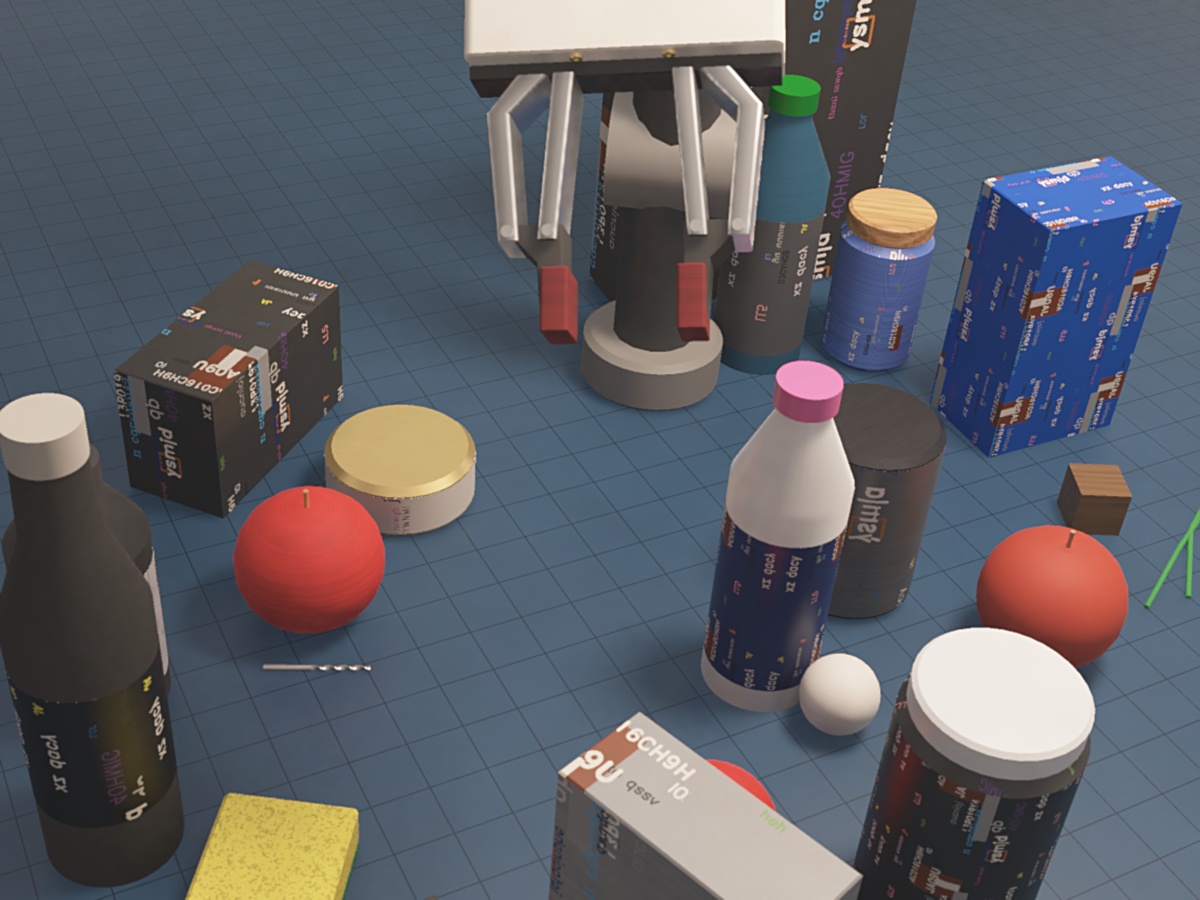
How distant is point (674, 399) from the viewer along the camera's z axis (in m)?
0.98

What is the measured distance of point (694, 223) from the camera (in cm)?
56.0

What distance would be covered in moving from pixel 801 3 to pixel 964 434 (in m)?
0.29

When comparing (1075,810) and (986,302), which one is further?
(986,302)

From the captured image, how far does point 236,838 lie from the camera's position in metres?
0.67

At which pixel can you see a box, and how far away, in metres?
(1051, 302), 0.914 metres

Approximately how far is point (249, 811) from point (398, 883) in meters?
0.07

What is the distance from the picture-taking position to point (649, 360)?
0.97 meters

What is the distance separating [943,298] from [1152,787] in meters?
0.45

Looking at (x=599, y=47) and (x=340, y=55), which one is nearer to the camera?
(x=599, y=47)

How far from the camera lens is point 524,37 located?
0.57m

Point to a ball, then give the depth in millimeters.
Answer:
(839, 694), 757 millimeters

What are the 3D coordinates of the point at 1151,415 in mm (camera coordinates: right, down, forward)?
(361, -23, 1026)

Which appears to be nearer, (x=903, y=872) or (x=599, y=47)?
(x=599, y=47)

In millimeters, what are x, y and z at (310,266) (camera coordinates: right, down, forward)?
(-203, -129, 1102)

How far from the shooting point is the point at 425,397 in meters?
0.99

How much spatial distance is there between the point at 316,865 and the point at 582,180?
69.5 cm

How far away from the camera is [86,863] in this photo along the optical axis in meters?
0.67

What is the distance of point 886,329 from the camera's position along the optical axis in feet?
3.34
